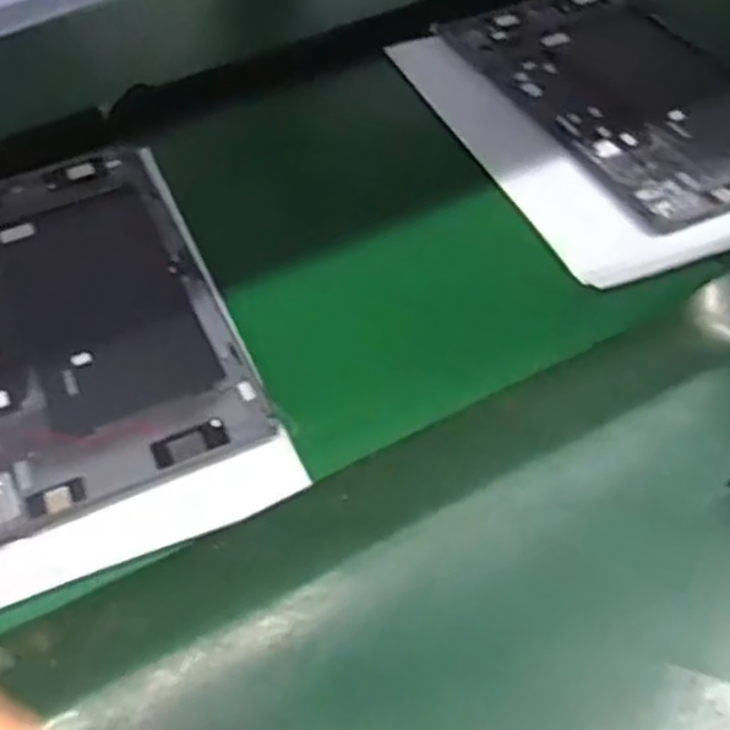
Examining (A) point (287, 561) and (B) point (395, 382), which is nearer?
(A) point (287, 561)

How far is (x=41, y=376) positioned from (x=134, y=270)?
8.6cm

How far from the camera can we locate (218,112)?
1.913ft

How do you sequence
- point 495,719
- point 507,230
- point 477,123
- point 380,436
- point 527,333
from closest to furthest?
point 495,719 < point 380,436 < point 527,333 < point 507,230 < point 477,123

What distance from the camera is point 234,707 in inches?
13.25

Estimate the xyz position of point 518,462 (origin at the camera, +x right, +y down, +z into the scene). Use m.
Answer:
(0.067, 0.041, 0.397)

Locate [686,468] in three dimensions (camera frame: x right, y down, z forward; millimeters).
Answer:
(141, 43, 405)

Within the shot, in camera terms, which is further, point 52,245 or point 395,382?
point 52,245

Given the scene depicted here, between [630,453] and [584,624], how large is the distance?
0.263 ft

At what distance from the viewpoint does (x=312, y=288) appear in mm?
475

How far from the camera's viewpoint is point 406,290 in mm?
478

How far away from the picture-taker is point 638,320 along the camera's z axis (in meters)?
0.46

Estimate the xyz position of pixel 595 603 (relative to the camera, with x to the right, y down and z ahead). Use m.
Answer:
(0.092, 0.095, 0.373)

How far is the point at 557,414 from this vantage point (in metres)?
0.41

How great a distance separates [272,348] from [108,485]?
0.11 meters

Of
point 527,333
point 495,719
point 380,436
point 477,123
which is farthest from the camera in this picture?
point 477,123

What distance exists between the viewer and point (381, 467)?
40.1cm

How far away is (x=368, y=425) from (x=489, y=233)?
0.16m

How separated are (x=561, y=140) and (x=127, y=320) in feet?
1.01

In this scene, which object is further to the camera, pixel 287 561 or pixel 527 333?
pixel 527 333

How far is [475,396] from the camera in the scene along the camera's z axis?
0.43 metres

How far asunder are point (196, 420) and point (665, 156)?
343mm

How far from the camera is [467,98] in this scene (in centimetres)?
58.5
